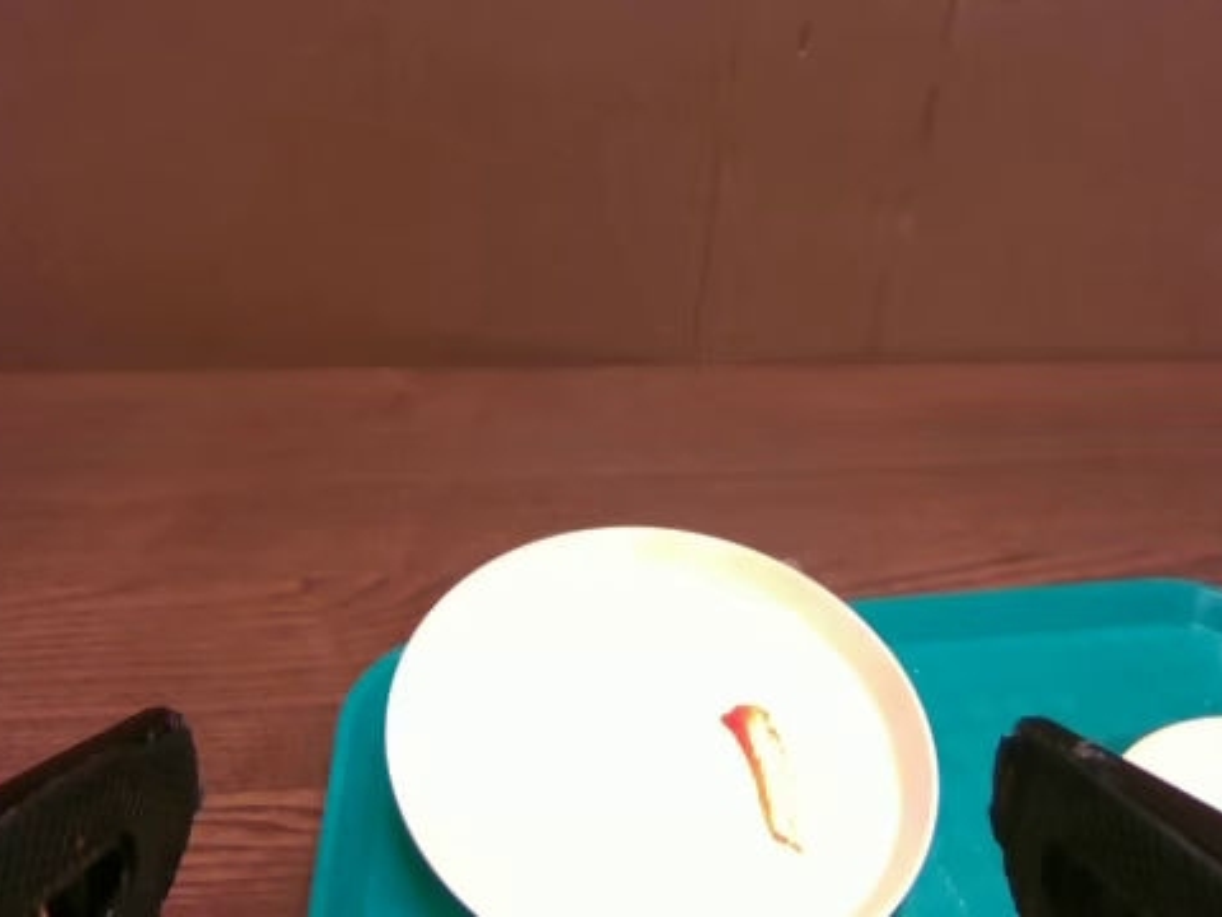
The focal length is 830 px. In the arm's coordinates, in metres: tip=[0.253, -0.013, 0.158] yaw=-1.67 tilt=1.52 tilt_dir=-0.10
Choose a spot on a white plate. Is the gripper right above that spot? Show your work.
White plate: at (574, 785)
Spot straight below the gripper: below the image
Offset right in the image ≈ 0.000 m
Offset up in the image ≈ 0.128 m
Image right, in the arm's axes = (cos(yaw), sin(yaw)) = (cos(-1.67), sin(-1.67)) = (-0.099, -0.995)
Image up, in the arm's axes = (-sin(yaw), cos(yaw)) = (0.995, -0.099)
Move = offset right × image right + offset up × image up = 0.000 × (-0.099, -0.995) + 0.128 × (0.995, -0.099) = (0.127, -0.013) m
Target = tip + move = (0.253, -0.013) + (0.127, -0.013) = (0.380, -0.026) m
Length of the move = √(0.127² + (-0.013)²) = 0.128 m
Lined up (within 0.02 m)? 0.128 ≥ 0.02, so no
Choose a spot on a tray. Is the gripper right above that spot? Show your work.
Tray: at (1139, 653)
Spot straight below the gripper: below the image
Offset right in the image ≈ 0.249 m
Offset up in the image ≈ 0.209 m
Image right, in the arm's axes = (cos(yaw), sin(yaw)) = (cos(-1.67), sin(-1.67)) = (-0.099, -0.995)
Image up, in the arm's axes = (-sin(yaw), cos(yaw)) = (0.995, -0.099)
Move = offset right × image right + offset up × image up = 0.249 × (-0.099, -0.995) + 0.209 × (0.995, -0.099) = (0.183, -0.268) m
Target = tip + move = (0.253, -0.013) + (0.183, -0.268) = (0.436, -0.281) m
Length of the move = √(0.183² + (-0.268)²) = 0.325 m
Lined up (within 0.02 m)? 0.325 ≥ 0.02, so no
